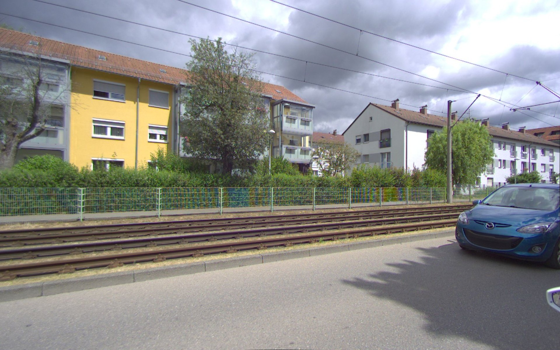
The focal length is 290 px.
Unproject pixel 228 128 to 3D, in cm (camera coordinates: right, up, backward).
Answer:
(-262, 230, -1409)

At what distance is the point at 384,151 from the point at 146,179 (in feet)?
101

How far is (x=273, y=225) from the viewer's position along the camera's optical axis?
9915 mm

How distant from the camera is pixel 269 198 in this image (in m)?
13.8

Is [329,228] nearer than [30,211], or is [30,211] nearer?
[329,228]

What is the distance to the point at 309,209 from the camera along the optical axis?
14.4 m

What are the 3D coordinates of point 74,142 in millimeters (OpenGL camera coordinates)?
(-13829, 2233, -19100)

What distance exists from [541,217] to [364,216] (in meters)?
7.60

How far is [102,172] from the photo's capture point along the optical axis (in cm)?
1236

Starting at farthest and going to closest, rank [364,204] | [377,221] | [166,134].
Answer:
1. [166,134]
2. [364,204]
3. [377,221]

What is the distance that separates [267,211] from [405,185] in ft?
34.4

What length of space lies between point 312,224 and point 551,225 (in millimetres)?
5814

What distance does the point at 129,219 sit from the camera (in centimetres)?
1034

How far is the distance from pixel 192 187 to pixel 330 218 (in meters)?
6.92

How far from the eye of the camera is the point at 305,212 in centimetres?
1311

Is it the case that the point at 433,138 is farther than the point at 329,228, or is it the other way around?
the point at 433,138

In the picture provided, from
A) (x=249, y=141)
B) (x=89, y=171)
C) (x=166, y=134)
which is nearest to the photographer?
(x=89, y=171)

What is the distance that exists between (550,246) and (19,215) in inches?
581

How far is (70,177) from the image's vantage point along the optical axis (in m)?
11.7

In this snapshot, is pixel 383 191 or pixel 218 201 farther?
pixel 383 191

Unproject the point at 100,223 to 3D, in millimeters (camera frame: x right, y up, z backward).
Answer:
(-5741, -1403, -9093)

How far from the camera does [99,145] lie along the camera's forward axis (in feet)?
65.3

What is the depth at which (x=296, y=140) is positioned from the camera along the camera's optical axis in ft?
91.3
